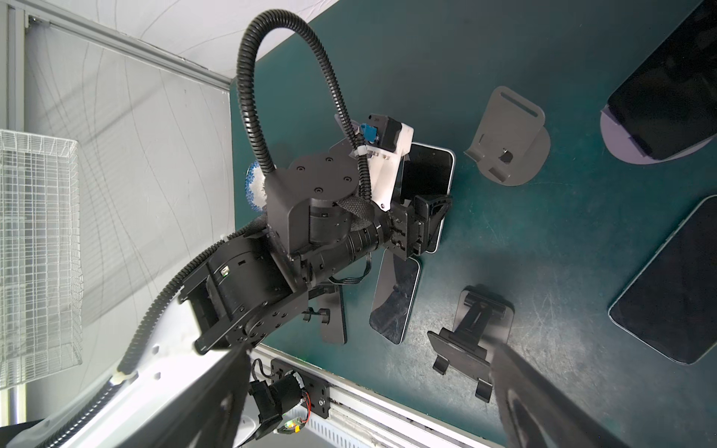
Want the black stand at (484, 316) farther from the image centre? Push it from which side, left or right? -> Left
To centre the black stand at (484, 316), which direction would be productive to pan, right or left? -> Right
